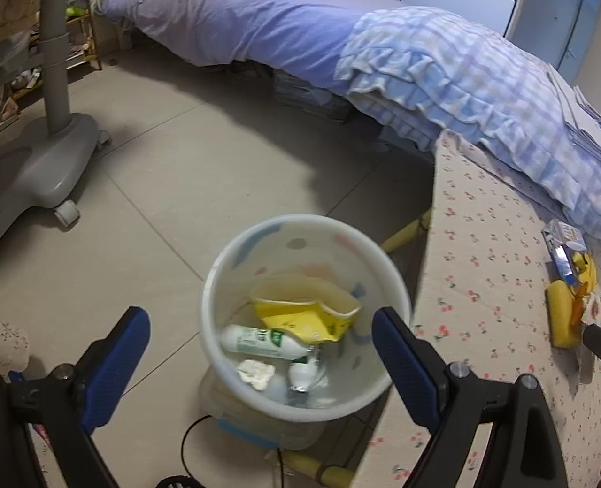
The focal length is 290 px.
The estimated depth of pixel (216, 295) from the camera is 227 mm.
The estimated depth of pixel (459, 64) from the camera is 380 mm.
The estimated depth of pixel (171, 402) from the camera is 407 mm.
